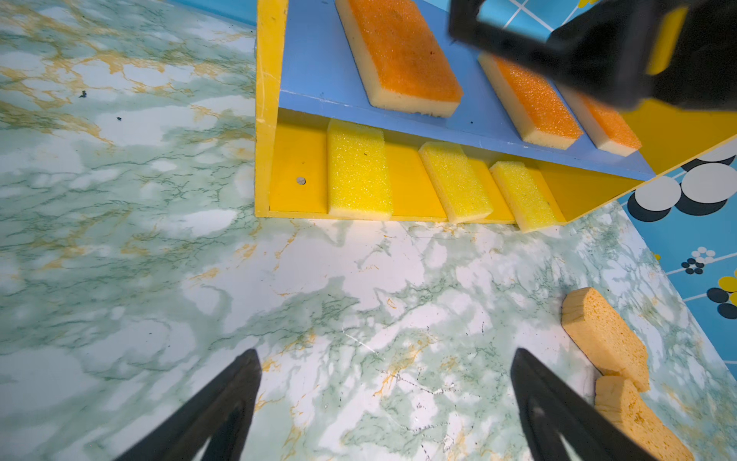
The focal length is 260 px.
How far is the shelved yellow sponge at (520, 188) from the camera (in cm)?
40.0
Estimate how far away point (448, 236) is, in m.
0.35
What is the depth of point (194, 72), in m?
0.30
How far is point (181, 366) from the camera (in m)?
0.18
